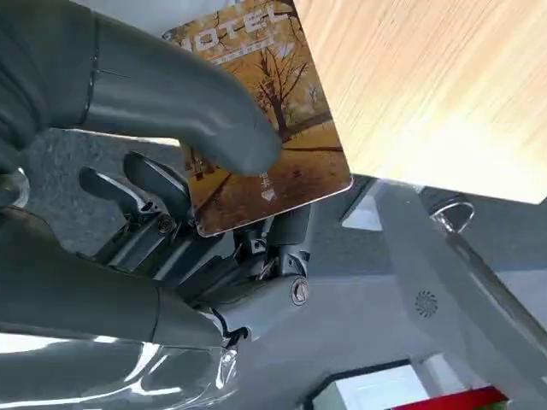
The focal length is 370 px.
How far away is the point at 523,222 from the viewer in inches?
92.06

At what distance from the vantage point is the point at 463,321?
1151 millimetres

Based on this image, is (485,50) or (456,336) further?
(456,336)

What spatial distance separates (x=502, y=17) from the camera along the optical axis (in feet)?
0.823

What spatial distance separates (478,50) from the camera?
10.42 inches

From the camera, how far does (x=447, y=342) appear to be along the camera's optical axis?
3.889ft

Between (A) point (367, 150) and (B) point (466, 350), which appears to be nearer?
(A) point (367, 150)

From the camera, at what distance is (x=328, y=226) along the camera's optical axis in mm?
1680

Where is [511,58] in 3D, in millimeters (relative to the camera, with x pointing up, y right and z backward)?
(112, 182, -280)

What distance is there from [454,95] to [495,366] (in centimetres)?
107.0

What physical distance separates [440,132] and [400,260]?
1.155 meters

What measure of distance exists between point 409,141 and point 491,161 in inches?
4.76

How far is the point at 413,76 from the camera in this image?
0.260m

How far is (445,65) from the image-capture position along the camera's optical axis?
263mm

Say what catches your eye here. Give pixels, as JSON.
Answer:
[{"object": "card", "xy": [307, 158]}]

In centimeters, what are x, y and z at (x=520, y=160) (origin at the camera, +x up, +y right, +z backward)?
(4.7, 25.7, -38.0)

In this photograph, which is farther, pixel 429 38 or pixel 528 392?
pixel 528 392

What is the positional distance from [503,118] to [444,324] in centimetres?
105.6
